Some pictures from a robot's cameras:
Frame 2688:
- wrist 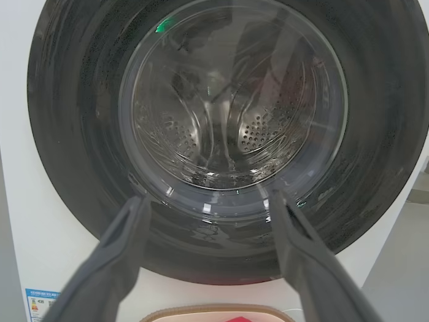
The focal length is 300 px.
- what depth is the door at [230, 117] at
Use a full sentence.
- The photo places the door at [230, 117] at a depth of 39.4 centimeters.
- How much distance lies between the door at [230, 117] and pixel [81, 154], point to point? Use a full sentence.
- As the crow flies, the door at [230, 117] to pixel [81, 154] is 19.1 centimeters.
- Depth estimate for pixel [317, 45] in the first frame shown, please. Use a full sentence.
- The estimated depth of pixel [317, 45] in the first frame shown from the camera is 33.2 centimeters.
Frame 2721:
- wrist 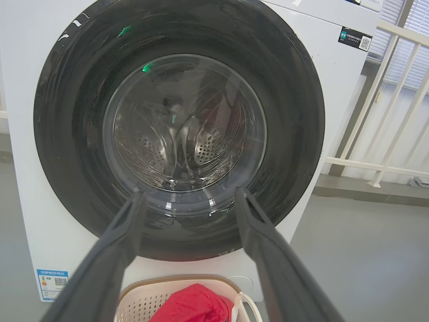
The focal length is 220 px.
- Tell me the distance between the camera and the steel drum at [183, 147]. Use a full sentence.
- Relative to the camera, the steel drum at [183, 147] sits at a depth of 40.8 centimeters.
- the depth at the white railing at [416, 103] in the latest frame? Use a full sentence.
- The estimated depth of the white railing at [416, 103] in the latest frame from the camera is 123.7 centimeters.
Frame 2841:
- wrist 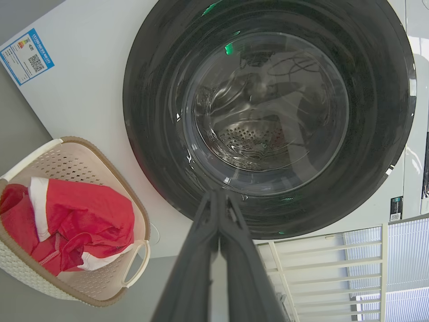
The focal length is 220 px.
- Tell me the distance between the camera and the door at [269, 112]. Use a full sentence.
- In camera coordinates, the door at [269, 112] has a depth of 39.3 centimeters.
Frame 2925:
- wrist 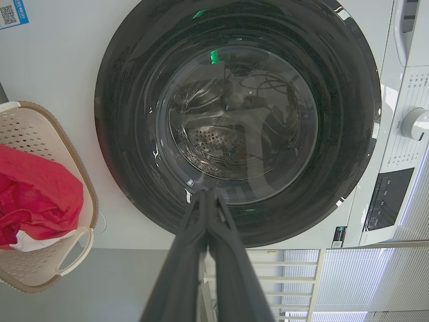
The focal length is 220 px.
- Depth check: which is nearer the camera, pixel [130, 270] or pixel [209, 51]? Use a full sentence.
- Of pixel [130, 270] and pixel [209, 51], the one in front from the camera's view is pixel [209, 51].
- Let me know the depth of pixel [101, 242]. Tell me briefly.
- The camera is separated from pixel [101, 242] by 54.8 centimeters.
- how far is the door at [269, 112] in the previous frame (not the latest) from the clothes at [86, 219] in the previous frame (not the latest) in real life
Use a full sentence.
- The distance from the clothes at [86, 219] in the previous frame (not the latest) to the door at [269, 112] in the previous frame (not the latest) is 36.7 centimeters.
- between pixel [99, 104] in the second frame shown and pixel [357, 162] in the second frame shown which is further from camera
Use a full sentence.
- Comparing pixel [99, 104] in the second frame shown with pixel [357, 162] in the second frame shown, the object at greater depth is pixel [357, 162] in the second frame shown.
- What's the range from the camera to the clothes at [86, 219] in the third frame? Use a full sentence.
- The clothes at [86, 219] in the third frame has a depth from the camera of 37.1 centimeters.
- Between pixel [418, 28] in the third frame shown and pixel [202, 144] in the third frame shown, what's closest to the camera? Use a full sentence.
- Checking pixel [418, 28] in the third frame shown against pixel [202, 144] in the third frame shown, the one with less depth is pixel [418, 28] in the third frame shown.
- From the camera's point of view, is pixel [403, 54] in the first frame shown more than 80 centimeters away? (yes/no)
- No
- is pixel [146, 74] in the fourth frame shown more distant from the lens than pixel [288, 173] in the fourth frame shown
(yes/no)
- No
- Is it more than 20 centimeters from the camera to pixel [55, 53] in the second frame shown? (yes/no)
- Yes
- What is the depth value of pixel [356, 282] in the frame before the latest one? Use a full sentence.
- Looking through the camera, pixel [356, 282] in the frame before the latest one is about 144.5 centimeters away.
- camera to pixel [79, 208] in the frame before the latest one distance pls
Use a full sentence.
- Pixel [79, 208] in the frame before the latest one lies at roughly 35.4 centimeters from the camera.
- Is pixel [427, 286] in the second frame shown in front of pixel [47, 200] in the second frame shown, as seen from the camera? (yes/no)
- No
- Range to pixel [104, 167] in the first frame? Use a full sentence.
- Pixel [104, 167] in the first frame has a depth from the camera of 37.5 centimeters.
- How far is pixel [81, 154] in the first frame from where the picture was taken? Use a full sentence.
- The camera sees pixel [81, 154] in the first frame at a depth of 35.9 centimeters.
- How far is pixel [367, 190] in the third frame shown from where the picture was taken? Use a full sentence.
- The z-distance from the camera to pixel [367, 190] in the third frame shown is 35.9 centimeters.
